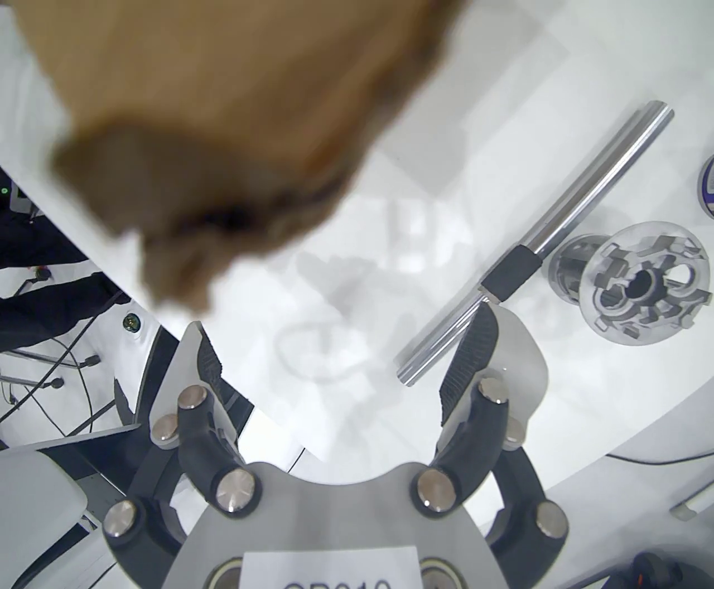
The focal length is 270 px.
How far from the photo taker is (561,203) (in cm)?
15.7

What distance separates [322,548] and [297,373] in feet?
0.688

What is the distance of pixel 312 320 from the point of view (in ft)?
0.780

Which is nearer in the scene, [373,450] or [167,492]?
[167,492]

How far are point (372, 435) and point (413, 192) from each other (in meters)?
0.211

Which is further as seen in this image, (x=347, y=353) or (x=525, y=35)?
(x=347, y=353)

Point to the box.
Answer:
(223, 85)

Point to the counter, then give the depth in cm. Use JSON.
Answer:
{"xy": [336, 251], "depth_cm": 21.5}

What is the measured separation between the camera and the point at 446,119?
169 millimetres

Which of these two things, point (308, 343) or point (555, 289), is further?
point (308, 343)

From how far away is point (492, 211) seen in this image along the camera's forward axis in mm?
176

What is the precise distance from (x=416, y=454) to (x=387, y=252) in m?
0.180

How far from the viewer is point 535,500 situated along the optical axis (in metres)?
0.067

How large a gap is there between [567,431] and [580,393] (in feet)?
0.114

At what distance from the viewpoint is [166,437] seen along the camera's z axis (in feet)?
0.247

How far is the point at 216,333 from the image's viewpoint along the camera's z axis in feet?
0.903

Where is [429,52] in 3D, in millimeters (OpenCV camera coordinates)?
(49, -149, 156)

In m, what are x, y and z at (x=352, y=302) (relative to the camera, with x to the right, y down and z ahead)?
(0.002, 0.007, 0.222)

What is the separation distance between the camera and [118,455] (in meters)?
0.662
